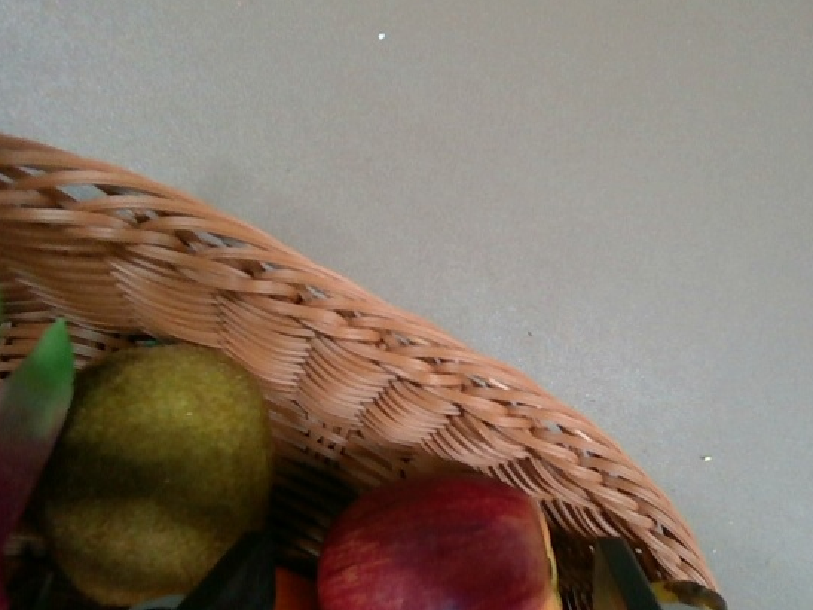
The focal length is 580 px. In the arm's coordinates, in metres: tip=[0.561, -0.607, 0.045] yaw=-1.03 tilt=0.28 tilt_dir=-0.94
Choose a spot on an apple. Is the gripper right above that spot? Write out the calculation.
Apple: pixel (442, 609)
Where the gripper would land: (434, 573)
Offset right in the image: about -0.005 m
Offset up in the image: about 0.004 m
Image right, in the arm's axes = (cos(yaw), sin(yaw)) = (cos(-1.03), sin(-1.03)) = (0.515, -0.857)
Image up, in the arm's axes = (-sin(yaw), cos(yaw)) = (0.857, 0.515)
Move = offset right * image right + offset up * image up = -0.005 * (0.515, -0.857) + 0.004 * (0.857, 0.515) = (0.001, 0.006) m
Goal = tip + move = (0.561, -0.607) + (0.001, 0.006) = (0.562, -0.601) m
Distance to move = sqrt(0.001^2 + 0.006^2) = 0.006 m
Lined up (within 0.02 m)? 0.006 < 0.02, so yes
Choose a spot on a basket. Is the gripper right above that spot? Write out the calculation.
Basket: pixel (379, 399)
Where the gripper would land: (434, 573)
Offset right in the image: about -0.012 m
Offset up in the image: about 0.049 m
Image right, in the arm's axes = (cos(yaw), sin(yaw)) = (cos(-1.03), sin(-1.03)) = (0.515, -0.857)
Image up, in the arm's axes = (-sin(yaw), cos(yaw)) = (0.857, 0.515)
Move = offset right * image right + offset up * image up = -0.012 * (0.515, -0.857) + 0.049 * (0.857, 0.515) = (0.036, 0.036) m
Goal = tip + move = (0.561, -0.607) + (0.036, 0.036) = (0.597, -0.571) m
Distance to move = sqrt(0.036^2 + 0.036^2) = 0.051 m
Lined up (within 0.02 m)? 0.051 >= 0.02, so no
